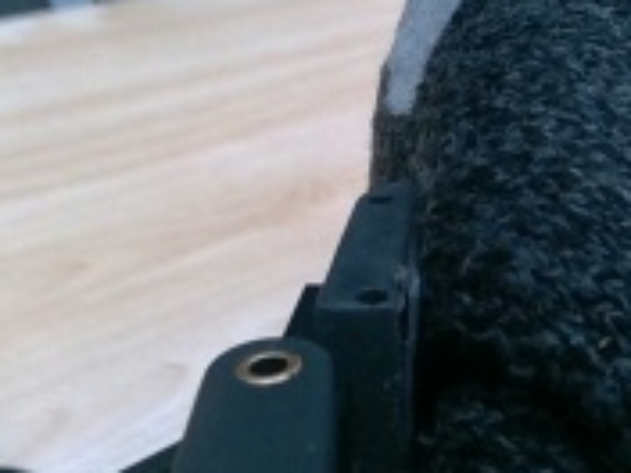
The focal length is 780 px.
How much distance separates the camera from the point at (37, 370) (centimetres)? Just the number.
36
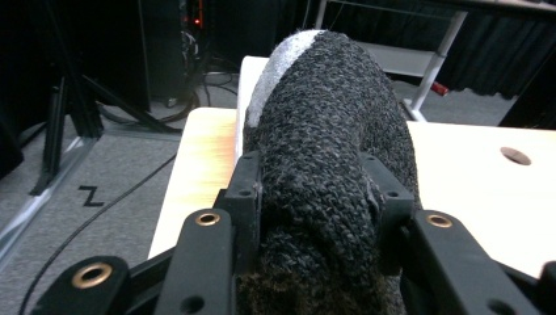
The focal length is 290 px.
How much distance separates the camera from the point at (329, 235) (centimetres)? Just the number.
7
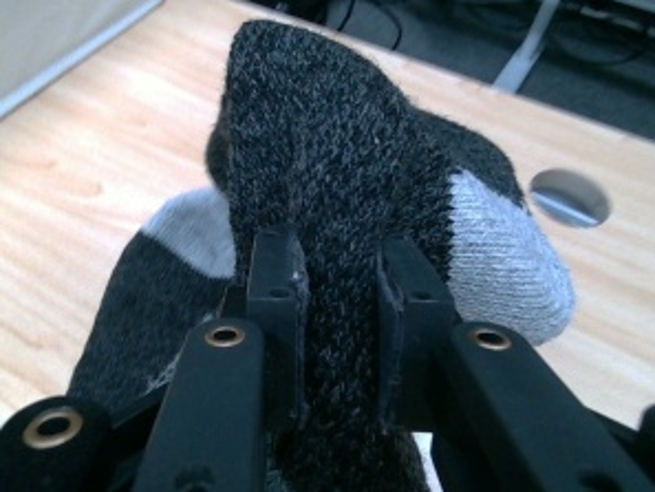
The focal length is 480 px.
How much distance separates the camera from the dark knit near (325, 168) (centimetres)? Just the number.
10
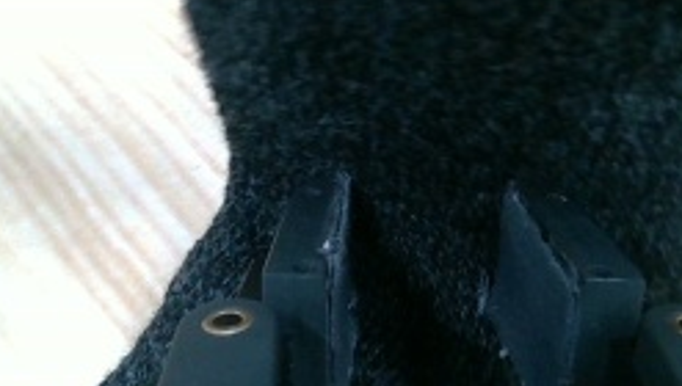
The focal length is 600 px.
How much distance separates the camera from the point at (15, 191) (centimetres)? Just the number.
15
